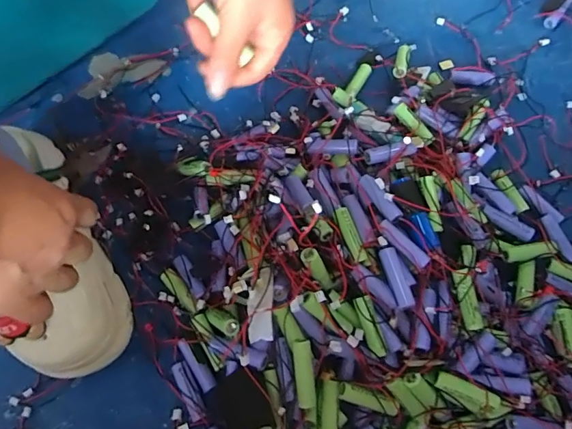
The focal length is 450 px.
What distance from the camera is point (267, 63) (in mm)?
341

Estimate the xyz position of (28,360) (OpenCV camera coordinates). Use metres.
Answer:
(-0.209, 0.118, 0.367)

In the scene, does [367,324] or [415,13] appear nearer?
[367,324]

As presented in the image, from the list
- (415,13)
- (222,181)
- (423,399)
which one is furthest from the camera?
(415,13)

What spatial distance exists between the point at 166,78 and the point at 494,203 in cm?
37.3

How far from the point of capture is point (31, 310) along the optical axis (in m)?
0.284

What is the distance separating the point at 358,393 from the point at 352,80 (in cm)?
32.4

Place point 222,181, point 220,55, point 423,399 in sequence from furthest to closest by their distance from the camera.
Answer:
1. point 222,181
2. point 423,399
3. point 220,55

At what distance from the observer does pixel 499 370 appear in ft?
1.225

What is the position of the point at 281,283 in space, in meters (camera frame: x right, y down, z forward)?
(-0.004, 0.056, 0.367)

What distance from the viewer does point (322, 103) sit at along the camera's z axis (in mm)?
493

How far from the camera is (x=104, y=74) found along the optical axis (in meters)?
0.511

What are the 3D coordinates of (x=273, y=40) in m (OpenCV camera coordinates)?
(-0.010, -0.128, 0.333)

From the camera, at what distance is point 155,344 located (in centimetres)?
39.8

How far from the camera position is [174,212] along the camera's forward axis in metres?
0.437

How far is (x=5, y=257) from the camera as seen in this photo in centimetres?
23.8

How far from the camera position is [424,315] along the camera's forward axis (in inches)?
14.57

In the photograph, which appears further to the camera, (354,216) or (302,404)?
(354,216)

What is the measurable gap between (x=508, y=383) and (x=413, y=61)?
0.357 m

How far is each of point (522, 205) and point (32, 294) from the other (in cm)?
42.8

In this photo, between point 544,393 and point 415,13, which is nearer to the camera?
point 544,393

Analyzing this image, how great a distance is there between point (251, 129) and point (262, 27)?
0.159 metres

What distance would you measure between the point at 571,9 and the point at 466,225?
1.174ft
